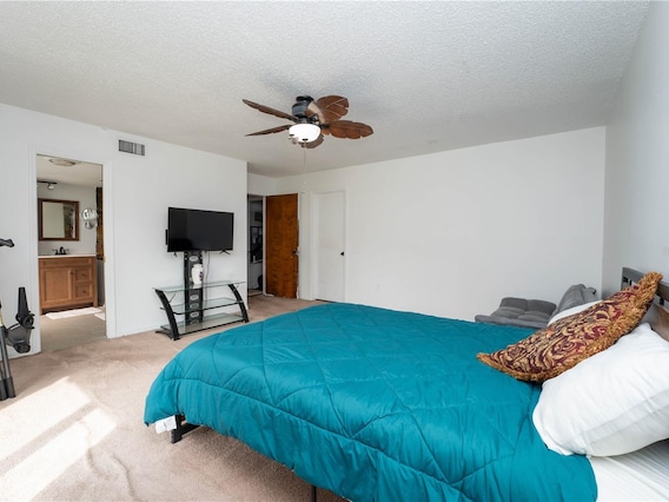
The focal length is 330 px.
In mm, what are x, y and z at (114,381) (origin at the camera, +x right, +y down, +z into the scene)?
(-1833, 1085, 2753)

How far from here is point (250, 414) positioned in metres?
1.54

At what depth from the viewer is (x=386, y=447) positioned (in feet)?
3.84

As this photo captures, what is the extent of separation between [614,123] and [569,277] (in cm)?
167

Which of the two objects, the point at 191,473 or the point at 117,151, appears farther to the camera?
the point at 117,151

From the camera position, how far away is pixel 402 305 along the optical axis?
5.15 m

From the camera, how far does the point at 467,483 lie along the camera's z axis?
102 centimetres

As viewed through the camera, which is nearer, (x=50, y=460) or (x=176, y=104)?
(x=50, y=460)

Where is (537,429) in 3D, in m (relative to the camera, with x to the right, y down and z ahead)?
(0.64, 0.56, 1.07)

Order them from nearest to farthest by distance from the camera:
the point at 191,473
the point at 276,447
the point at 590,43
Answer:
the point at 276,447, the point at 191,473, the point at 590,43

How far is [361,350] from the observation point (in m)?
1.80

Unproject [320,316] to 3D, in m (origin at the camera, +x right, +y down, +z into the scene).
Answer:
(-0.11, 0.49, 2.53)

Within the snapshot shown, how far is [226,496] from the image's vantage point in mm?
1579

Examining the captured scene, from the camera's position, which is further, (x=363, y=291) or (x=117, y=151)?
(x=363, y=291)

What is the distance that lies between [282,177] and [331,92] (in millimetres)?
4002

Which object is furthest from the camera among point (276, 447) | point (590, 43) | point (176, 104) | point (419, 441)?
point (176, 104)

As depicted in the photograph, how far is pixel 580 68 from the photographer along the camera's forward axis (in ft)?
7.95

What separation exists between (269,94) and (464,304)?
3.53m

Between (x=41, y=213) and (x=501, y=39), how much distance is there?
6.99 m

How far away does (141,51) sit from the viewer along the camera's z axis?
219 cm

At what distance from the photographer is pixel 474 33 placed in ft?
6.59

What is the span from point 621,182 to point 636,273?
1.17 meters

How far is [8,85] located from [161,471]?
10.6 feet
